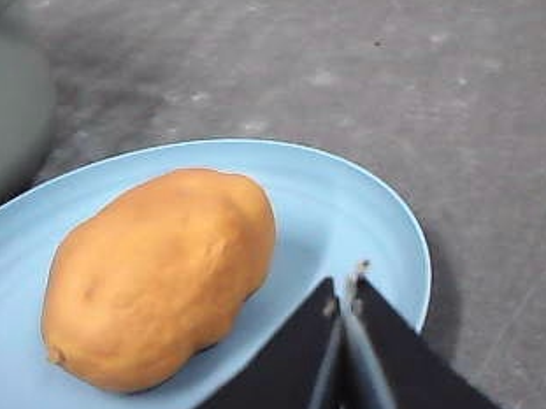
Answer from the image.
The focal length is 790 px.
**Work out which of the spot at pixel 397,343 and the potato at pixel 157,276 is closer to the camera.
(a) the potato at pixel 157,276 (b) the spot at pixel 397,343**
(b)

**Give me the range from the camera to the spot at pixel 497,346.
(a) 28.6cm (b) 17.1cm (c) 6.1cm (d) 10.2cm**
(a)

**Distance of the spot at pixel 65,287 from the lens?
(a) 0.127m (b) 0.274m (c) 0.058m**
(b)

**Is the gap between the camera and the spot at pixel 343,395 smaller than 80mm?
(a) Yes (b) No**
(b)

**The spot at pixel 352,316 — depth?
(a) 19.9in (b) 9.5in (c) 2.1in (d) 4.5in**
(d)

